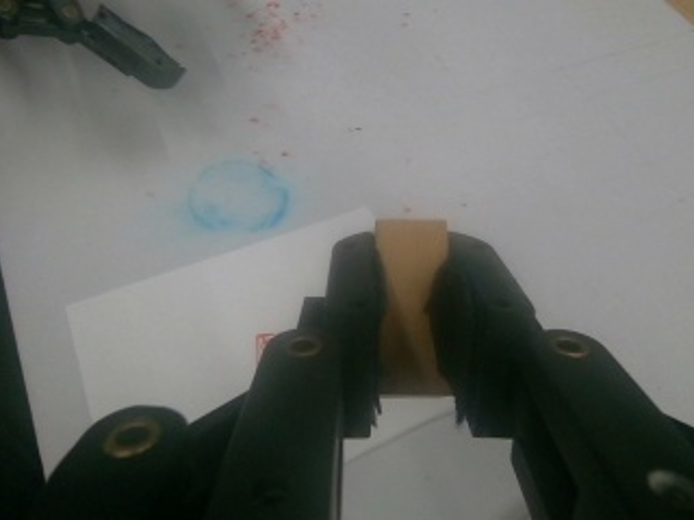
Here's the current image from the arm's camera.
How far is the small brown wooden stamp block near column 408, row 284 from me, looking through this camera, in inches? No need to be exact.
Close to 4 inches.

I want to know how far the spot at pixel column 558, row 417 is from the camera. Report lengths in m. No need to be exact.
The depth is 0.06 meters.

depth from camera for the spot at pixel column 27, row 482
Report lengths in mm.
I'd estimate 183 millimeters.

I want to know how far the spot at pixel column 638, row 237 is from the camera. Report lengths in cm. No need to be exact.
I'd say 25 centimeters.

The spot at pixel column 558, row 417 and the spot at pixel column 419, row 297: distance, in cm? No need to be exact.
Roughly 4 centimeters in a straight line.

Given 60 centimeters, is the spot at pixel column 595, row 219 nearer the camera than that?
Yep.

